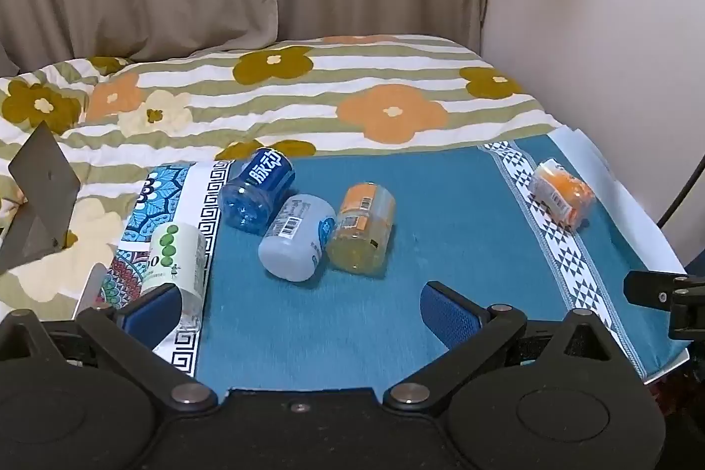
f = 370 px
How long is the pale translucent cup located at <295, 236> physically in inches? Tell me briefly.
Around 3.7in, longest side.

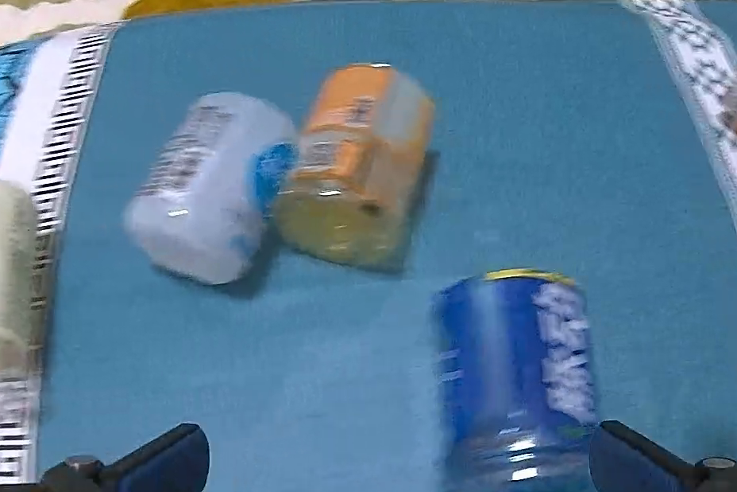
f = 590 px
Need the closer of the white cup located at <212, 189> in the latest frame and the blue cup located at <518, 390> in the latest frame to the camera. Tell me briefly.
The blue cup, it seems.

